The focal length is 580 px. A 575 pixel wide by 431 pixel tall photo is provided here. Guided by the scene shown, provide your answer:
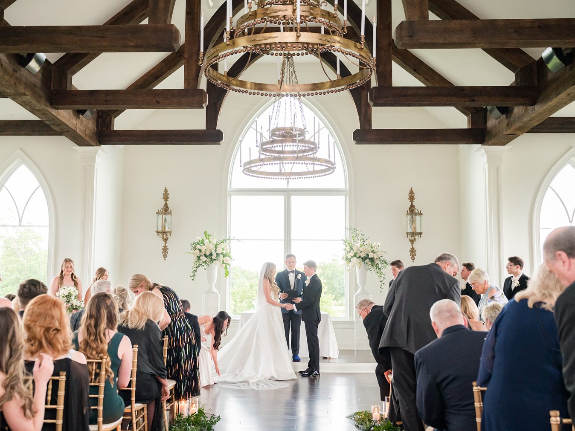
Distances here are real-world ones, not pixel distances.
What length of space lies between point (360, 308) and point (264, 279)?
105 inches

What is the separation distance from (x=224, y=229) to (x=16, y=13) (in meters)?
5.60

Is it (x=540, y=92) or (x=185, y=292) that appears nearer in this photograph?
(x=540, y=92)

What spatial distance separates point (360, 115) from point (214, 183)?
11.1 feet

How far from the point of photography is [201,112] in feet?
35.7

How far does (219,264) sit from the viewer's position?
9764 millimetres

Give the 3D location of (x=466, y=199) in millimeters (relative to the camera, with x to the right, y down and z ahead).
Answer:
(3154, -278, 10283)

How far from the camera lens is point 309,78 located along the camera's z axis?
11021 mm

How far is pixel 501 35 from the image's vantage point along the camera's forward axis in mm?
4936

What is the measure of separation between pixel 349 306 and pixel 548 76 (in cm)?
547

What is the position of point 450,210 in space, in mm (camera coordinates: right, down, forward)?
(2979, -93, 10646)

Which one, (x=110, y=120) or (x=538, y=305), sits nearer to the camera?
(x=538, y=305)

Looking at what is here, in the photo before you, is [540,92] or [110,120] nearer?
[540,92]

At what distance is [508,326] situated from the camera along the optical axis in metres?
2.47

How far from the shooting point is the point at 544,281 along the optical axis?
242 centimetres

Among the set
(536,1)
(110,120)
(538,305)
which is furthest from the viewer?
(110,120)

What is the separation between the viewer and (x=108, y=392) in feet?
11.7

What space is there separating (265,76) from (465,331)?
864cm

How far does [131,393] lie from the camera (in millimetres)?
4029

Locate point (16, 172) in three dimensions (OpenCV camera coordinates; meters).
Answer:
(-4.56, -0.73, 9.65)

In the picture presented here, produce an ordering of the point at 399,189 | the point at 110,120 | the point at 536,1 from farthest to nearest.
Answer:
the point at 399,189
the point at 110,120
the point at 536,1

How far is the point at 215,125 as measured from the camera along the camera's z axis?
8.55m

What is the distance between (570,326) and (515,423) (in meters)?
0.60
